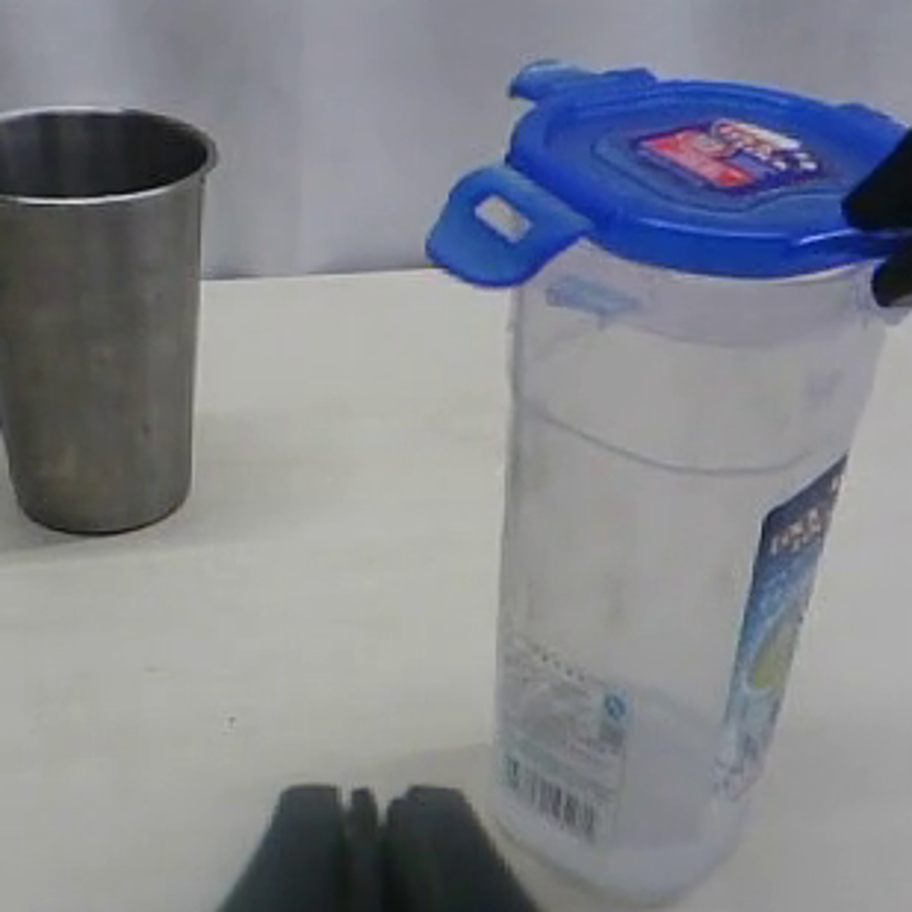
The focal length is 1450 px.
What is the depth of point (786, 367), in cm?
28.0
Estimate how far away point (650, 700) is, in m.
0.340
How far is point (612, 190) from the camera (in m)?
0.265
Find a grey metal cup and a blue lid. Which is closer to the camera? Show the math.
Grey metal cup: at (78, 317), depth ≈ 44.9 cm
Blue lid: at (686, 169), depth ≈ 27.5 cm
Compare the depths: 27.5 < 44.9
Closer: blue lid
